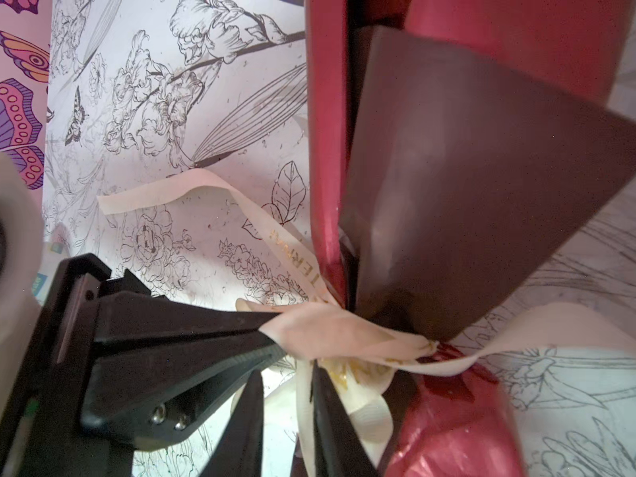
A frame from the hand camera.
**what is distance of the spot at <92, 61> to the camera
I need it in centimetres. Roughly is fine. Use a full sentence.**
The spot at <92, 61> has a depth from the camera of 34 centimetres.

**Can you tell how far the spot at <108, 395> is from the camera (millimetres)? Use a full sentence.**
The camera sees the spot at <108, 395> at a depth of 83 millimetres.

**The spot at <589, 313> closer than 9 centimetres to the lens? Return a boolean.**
false

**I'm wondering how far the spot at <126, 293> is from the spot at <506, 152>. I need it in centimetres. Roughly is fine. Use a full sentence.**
A straight line from the spot at <506, 152> to the spot at <126, 293> would be 14 centimetres long.

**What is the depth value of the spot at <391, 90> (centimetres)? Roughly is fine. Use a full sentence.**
The z-distance from the camera to the spot at <391, 90> is 8 centimetres.

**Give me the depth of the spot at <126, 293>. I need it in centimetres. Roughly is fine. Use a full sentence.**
Relative to the camera, the spot at <126, 293> sits at a depth of 10 centimetres.

